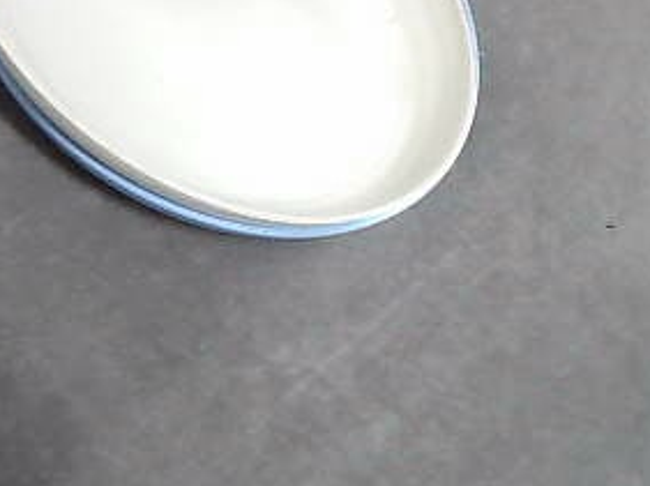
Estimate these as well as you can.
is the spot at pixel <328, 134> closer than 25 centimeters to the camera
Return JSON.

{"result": false}

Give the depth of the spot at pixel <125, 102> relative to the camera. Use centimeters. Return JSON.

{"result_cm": 37.5}

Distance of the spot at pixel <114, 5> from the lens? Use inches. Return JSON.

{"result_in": 15.4}

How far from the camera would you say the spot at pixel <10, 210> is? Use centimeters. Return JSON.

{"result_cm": 34.9}

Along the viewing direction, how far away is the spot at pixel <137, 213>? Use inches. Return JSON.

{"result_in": 14.5}

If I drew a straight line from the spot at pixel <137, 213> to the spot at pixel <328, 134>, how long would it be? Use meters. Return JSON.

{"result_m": 0.084}

